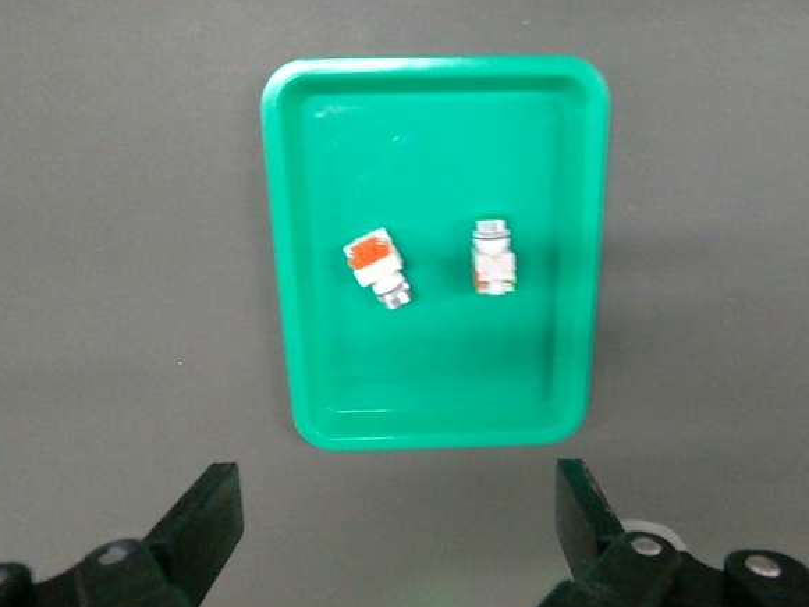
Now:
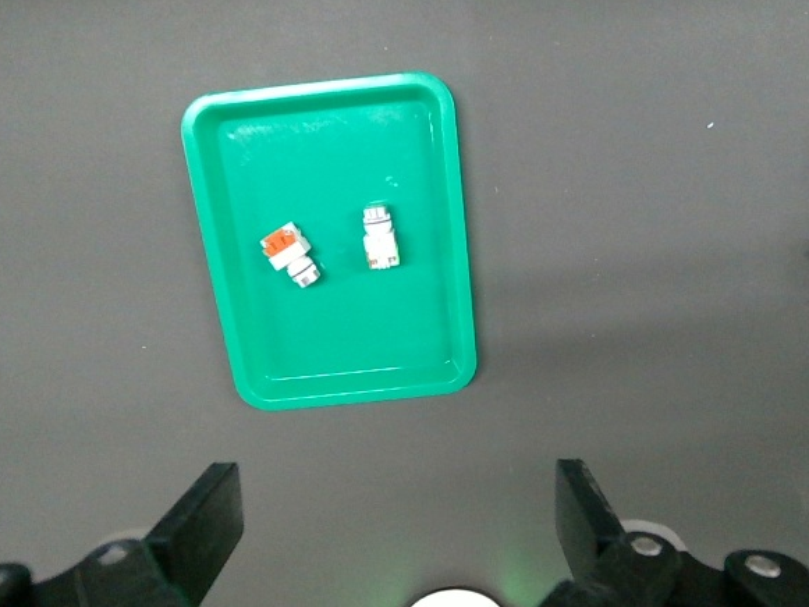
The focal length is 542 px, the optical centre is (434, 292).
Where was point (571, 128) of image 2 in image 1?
[732, 142]
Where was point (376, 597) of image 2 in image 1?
out of view
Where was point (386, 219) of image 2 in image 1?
[505, 235]
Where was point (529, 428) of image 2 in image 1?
[626, 483]
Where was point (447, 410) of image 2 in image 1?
[536, 458]
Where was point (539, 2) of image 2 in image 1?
out of view
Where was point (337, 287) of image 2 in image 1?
[428, 310]
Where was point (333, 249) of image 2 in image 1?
[428, 264]
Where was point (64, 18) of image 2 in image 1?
out of view
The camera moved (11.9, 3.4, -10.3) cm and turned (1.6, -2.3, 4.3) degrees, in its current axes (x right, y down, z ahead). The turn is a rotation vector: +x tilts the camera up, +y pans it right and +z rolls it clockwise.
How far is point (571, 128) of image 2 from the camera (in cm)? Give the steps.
In image 1: (732, 142)
Lens distortion: small
With the camera's turn undone = (732, 142) rotated by (-1.6, 2.3, -4.3) degrees = (747, 132)
Disparity in x = 747 − 571 = 176 px
Pixels from centre = 747 − 434 = 313 px
Depth = (focal length × move right − pixels from centre × move ahead) ÷ disparity = (542 × 11.9 − 313 × (-10.3)) ÷ 176 = (6449.8 − (-3223.9)) ÷ 176 = 9673.7 ÷ 176 = 55.0 cm
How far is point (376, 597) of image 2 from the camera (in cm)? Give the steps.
In image 1: out of view, so can't triangulate
Depth ≈ 69.9 cm
